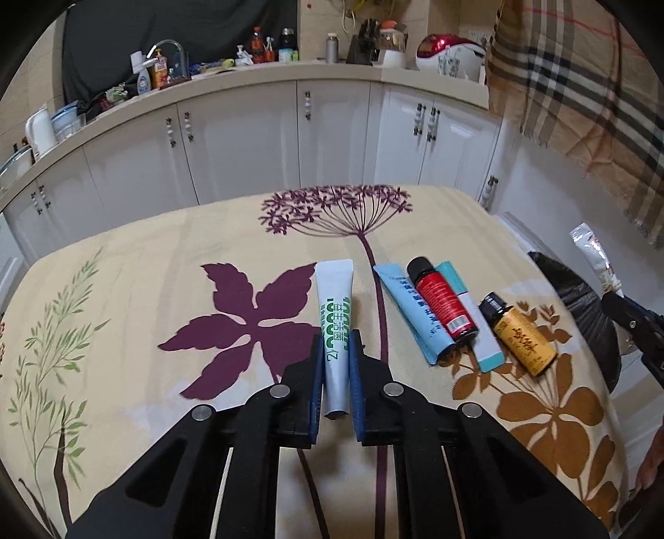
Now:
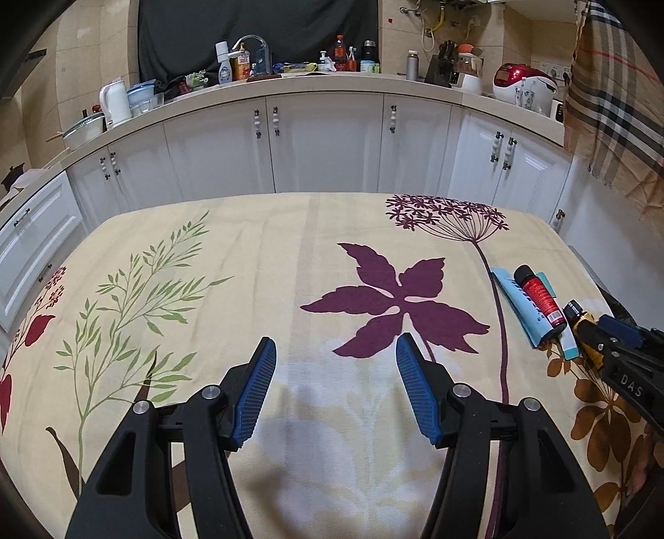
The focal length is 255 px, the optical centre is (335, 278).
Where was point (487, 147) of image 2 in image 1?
[409, 121]
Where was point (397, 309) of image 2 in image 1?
[248, 338]
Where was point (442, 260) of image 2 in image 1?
[313, 266]
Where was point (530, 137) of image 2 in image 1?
[455, 105]
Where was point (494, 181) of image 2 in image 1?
[419, 155]
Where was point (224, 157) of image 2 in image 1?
[143, 172]
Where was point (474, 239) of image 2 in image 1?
[361, 231]
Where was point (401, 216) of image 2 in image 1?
[276, 218]
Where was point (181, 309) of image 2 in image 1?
[76, 358]
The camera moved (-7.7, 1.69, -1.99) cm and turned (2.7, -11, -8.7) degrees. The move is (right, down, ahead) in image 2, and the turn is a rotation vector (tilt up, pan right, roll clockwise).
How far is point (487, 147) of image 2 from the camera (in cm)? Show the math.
Match in image 1: (409, 121)
Lens distortion: too large to triangulate
Estimated depth ~ 72.3 cm
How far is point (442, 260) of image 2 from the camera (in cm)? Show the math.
Match in image 1: (313, 266)
Lens distortion: too large to triangulate
Estimated depth ~ 22.0 cm
